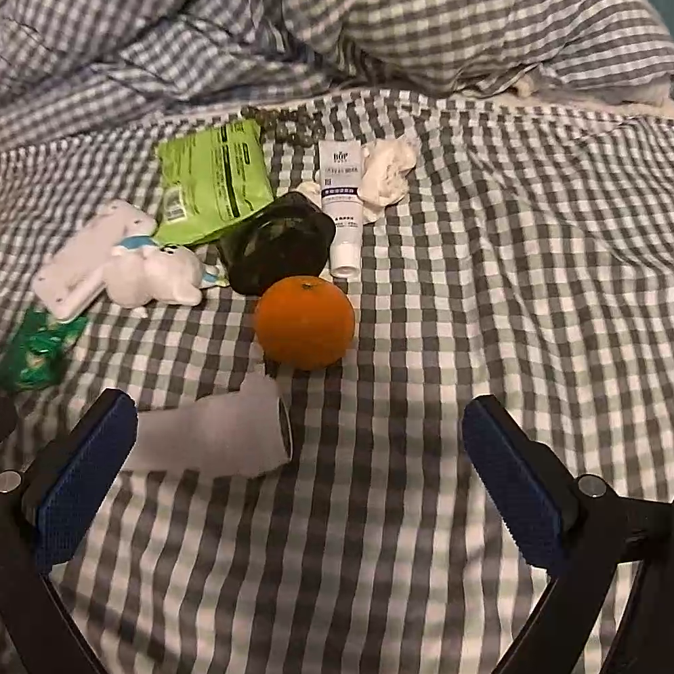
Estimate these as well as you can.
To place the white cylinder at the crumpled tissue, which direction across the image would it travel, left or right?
right
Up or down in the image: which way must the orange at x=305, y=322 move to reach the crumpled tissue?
up
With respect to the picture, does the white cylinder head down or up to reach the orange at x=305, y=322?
up
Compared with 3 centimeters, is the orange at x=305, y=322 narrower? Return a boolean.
false
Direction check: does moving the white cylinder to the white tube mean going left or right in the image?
right
